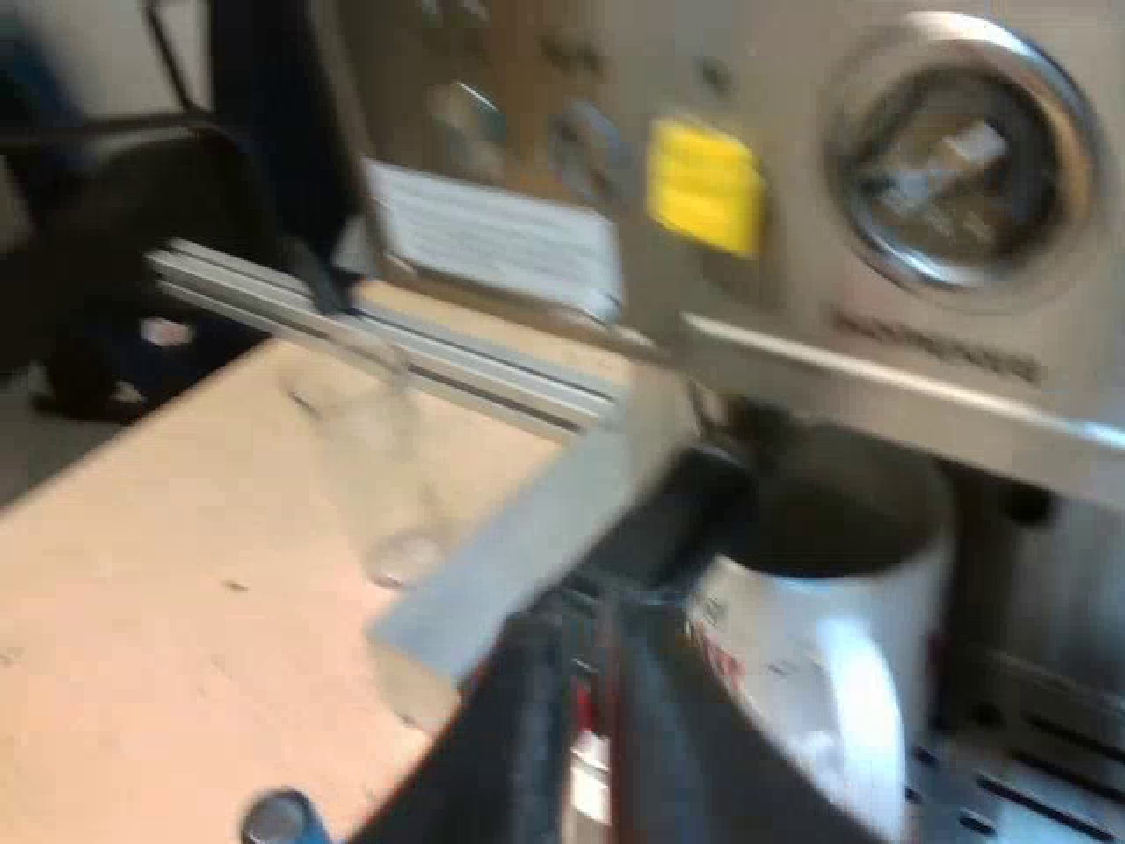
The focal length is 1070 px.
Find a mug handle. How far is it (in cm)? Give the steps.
Position in the image: (872, 746)
Endpoints: (838, 734), (901, 723)
Size in the image = sqrt((901 - 838)^2 + (734 - 723)^2) = 64 px
Physical size: about 1.6 cm
Distance from the camera = focal length * physical size / size in the image = 1070 * 1.6 / 64 = 26.8 cm
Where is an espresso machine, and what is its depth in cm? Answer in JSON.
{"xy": [837, 215], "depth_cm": 19.7}
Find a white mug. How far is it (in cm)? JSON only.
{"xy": [814, 616], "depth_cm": 29.6}
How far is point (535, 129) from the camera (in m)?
0.23
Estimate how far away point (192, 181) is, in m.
1.10
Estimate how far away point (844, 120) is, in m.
0.19
